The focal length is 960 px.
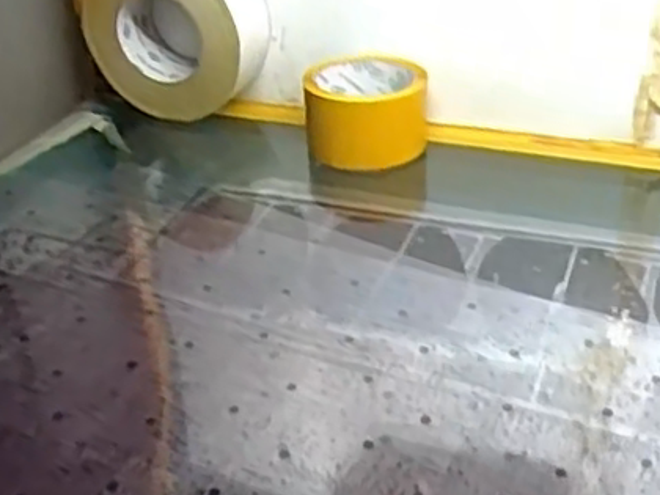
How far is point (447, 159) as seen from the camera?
0.774m

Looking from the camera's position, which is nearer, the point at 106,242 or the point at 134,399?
the point at 134,399

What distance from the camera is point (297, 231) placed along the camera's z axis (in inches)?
25.40

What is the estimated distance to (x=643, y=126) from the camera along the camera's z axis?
2.405ft

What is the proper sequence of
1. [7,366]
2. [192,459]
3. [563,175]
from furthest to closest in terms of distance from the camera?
[563,175] → [7,366] → [192,459]

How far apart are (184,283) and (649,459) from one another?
297mm

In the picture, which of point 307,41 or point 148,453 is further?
point 307,41

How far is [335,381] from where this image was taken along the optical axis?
50.7 centimetres

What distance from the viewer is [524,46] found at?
80.5 cm

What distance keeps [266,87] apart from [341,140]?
0.132 m

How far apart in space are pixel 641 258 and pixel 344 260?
0.614 ft

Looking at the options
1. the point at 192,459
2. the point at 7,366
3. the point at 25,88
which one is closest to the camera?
the point at 192,459

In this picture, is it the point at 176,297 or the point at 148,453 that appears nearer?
the point at 148,453

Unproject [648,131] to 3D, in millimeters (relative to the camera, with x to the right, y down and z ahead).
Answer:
(242, -88, 732)

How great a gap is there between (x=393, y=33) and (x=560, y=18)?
0.137m

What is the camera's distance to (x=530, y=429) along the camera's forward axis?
0.466 meters

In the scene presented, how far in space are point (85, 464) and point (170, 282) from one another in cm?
16.3

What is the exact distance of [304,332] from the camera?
548mm

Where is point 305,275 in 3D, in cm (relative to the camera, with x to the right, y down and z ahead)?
(-1.5, 1.8, 60.1)

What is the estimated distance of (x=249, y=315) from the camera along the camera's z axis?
56.3 cm

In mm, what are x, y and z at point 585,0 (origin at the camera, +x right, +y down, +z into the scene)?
(207, -199, 785)

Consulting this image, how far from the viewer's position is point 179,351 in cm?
53.7

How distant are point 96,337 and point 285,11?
361 mm
